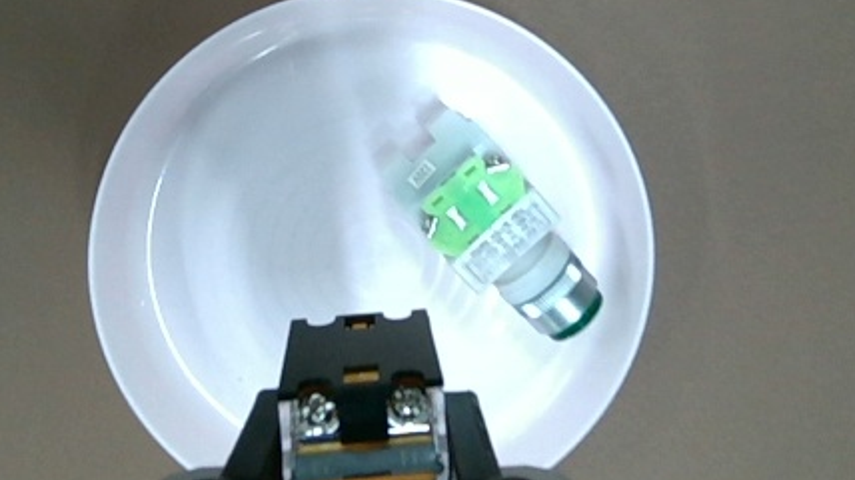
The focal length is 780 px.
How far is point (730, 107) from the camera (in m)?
0.269
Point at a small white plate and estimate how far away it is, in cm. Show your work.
Position in the image: (244, 217)
Edges: (92, 228), (650, 225)
Size in the image = sqrt((650 - 92)^2 + (228 - 225)^2) = 558 px
True size: about 18.0 cm
Depth = focal length * true size / size in the image = 780 * 18.0 / 558 = 25.2 cm
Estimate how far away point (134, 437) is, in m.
0.271
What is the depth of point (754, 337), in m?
0.284
